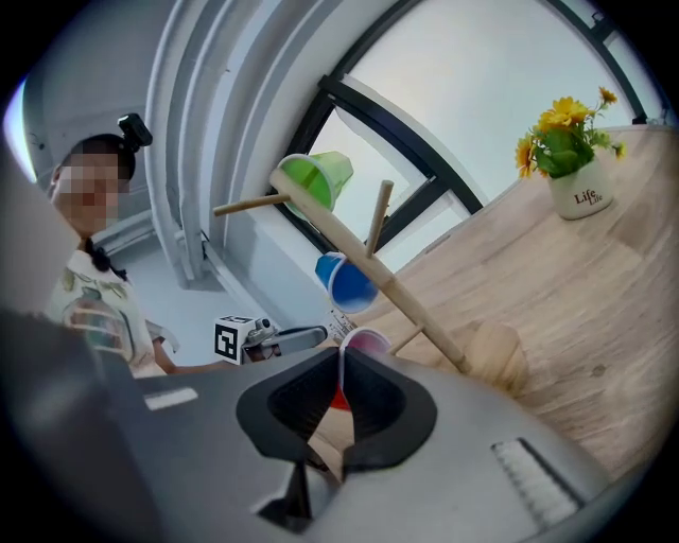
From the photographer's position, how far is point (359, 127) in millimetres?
765

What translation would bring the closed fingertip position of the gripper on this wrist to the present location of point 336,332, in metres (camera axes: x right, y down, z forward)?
(-0.009, 0.174, 0.432)

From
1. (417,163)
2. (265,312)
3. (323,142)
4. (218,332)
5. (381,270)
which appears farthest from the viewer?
(265,312)

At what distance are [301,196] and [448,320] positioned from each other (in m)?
0.325

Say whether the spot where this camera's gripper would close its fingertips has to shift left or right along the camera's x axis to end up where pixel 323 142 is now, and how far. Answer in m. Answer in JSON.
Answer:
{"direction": "left", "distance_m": 0.112}

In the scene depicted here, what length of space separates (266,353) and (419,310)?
0.226 m

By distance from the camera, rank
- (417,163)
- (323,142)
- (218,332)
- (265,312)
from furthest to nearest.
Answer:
(265,312) → (323,142) → (417,163) → (218,332)

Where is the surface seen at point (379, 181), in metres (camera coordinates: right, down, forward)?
(0.231, -0.528, 0.900)

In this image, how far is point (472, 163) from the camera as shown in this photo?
59.0 cm

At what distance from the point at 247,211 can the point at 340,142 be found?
30.73 inches

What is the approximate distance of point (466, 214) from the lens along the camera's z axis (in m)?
0.737

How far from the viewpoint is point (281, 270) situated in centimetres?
115.0

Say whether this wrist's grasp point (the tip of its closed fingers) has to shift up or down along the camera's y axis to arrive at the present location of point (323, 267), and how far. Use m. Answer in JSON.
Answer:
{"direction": "up", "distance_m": 0.053}

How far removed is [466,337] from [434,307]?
0.140 m

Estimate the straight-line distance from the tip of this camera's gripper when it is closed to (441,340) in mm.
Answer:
128

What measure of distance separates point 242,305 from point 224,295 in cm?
41.5

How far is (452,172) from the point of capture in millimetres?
609

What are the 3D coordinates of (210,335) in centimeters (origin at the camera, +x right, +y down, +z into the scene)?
(-131.8, 68.3, 128.0)

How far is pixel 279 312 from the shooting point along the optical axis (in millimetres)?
1552

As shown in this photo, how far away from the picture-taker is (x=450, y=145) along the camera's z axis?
0.600m

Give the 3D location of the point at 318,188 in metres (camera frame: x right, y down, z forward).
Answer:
(-0.023, -0.081, 0.152)

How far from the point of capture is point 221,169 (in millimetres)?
874

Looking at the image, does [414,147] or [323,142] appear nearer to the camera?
[414,147]

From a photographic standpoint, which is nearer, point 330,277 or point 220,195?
point 330,277

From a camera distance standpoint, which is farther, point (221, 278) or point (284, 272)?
point (221, 278)

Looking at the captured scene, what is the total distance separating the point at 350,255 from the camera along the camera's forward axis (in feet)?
0.479

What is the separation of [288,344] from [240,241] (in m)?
1.364
